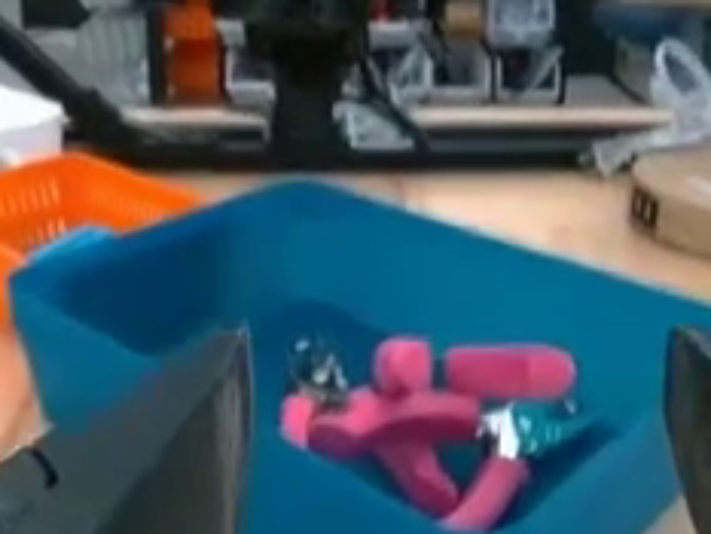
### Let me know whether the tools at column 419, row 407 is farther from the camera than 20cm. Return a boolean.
True

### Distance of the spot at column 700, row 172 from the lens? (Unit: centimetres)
65.3cm.

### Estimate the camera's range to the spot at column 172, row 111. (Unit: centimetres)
86.0cm.

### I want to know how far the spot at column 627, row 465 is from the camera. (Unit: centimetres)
32.3cm.

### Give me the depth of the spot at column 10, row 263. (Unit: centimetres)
46.2cm.

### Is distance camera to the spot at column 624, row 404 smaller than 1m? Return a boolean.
True

